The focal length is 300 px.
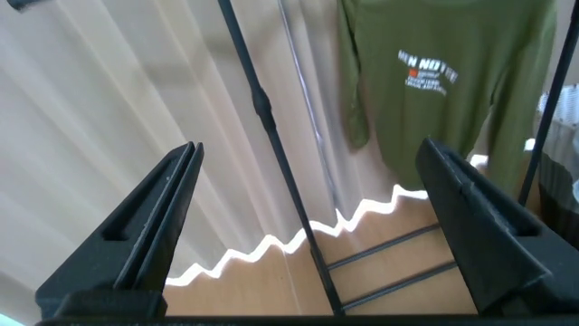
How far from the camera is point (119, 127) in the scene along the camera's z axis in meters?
0.773

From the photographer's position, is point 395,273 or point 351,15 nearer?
point 351,15

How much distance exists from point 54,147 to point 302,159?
26.99 inches

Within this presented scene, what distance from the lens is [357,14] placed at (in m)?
0.565

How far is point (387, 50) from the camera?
0.574 metres

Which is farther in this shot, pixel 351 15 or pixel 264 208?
pixel 264 208

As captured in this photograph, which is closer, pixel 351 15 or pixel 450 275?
pixel 351 15

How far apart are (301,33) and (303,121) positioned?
0.246 meters

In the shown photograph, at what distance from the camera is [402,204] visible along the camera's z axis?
1238 millimetres

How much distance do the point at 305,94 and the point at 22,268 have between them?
1139 millimetres

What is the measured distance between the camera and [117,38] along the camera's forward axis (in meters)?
0.641

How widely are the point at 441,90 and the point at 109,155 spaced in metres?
0.831

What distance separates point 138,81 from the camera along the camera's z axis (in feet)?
2.309

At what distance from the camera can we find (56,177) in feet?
2.717

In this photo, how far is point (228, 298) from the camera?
45.34 inches

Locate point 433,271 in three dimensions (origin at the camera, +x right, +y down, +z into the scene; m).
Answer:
(0.508, 0.378, 1.013)

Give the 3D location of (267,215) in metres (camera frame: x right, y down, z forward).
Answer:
(-0.072, 0.196, 1.076)

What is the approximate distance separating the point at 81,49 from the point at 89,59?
0.023 m

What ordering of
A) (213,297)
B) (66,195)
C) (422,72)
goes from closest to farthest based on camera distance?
(422,72), (66,195), (213,297)

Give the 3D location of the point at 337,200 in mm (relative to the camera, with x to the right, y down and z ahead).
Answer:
(190, 144, 1106)

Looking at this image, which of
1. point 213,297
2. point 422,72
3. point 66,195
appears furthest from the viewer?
point 213,297

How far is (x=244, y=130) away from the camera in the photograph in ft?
2.769

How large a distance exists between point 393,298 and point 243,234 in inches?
22.55
